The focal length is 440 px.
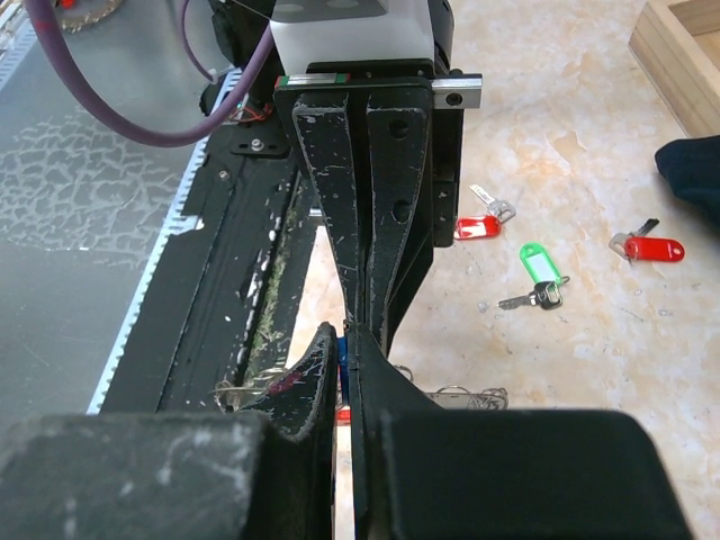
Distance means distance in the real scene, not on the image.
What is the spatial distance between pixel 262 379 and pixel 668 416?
1.065 feet

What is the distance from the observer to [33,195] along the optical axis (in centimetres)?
51.2

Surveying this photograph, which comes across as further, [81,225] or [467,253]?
[81,225]

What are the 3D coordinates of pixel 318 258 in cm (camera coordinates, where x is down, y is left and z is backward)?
(-1.5, 4.0, -42.9)

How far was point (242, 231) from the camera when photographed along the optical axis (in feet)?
1.482

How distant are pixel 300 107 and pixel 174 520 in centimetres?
14.9

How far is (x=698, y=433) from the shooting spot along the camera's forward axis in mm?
316

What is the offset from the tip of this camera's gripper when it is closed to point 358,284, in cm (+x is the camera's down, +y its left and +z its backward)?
(-1.6, -0.3, -3.6)

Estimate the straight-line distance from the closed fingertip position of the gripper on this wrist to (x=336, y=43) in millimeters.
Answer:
102

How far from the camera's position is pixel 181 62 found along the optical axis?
591 mm

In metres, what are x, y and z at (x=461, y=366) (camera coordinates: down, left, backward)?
(0.076, -0.084, -0.362)

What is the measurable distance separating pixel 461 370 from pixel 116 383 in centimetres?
30.4

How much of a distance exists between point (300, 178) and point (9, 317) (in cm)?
32.9

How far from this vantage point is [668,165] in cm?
38.5

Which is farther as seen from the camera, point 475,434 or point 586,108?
point 586,108

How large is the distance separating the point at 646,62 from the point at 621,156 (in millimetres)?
130

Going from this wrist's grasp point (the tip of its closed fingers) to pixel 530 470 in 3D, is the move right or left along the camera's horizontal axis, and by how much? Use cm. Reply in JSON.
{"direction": "right", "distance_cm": 1.6}

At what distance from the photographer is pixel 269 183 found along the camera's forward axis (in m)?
0.477

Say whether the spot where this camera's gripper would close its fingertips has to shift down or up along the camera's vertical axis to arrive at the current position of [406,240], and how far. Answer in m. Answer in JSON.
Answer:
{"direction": "up", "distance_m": 0.034}

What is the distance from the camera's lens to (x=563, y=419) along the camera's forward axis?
0.034m

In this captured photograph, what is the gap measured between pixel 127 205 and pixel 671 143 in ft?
1.790

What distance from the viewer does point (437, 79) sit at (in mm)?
161

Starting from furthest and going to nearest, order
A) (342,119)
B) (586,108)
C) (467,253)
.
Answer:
(586,108) → (467,253) → (342,119)

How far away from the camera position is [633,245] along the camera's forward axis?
37.8 centimetres

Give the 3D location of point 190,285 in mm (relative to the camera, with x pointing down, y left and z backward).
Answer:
(11, 165, -428)

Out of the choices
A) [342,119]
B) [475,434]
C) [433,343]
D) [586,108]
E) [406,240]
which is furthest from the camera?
[586,108]

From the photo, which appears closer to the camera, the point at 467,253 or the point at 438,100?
the point at 438,100
